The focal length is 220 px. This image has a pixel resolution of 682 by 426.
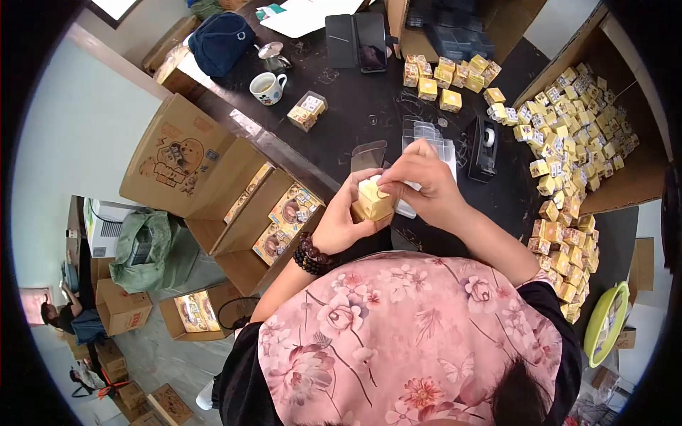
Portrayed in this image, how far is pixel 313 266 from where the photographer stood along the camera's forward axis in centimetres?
31.2

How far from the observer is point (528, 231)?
0.430 m

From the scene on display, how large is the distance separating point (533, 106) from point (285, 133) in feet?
2.397

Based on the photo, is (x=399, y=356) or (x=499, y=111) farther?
(x=499, y=111)

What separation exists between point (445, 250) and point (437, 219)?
0.418 m

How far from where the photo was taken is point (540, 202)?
0.429 meters

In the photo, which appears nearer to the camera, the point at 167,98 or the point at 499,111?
the point at 499,111

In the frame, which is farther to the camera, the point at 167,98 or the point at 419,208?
the point at 167,98

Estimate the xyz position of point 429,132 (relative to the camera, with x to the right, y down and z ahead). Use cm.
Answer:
(19.1, -19.4, 44.6)

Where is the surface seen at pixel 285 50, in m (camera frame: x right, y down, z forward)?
(-0.199, -0.547, 0.539)

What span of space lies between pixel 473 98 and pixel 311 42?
52.7 centimetres

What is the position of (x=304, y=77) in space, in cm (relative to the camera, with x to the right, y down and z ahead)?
(-11.9, -39.8, 52.0)

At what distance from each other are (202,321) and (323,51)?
1274 mm

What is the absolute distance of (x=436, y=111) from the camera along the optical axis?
476 millimetres

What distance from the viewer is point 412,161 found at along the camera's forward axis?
0.777 feet

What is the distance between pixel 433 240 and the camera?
60.3cm

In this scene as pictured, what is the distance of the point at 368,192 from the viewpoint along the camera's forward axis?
0.983ft

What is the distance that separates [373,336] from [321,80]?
1.956ft

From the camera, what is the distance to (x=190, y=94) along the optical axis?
1.310 m

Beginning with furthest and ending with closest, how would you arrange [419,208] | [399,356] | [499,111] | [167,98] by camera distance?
[167,98], [499,111], [419,208], [399,356]

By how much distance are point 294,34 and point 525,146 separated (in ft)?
2.544

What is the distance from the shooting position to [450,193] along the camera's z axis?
0.230 metres

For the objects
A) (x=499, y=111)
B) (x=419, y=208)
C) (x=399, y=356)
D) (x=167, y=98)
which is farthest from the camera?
(x=167, y=98)
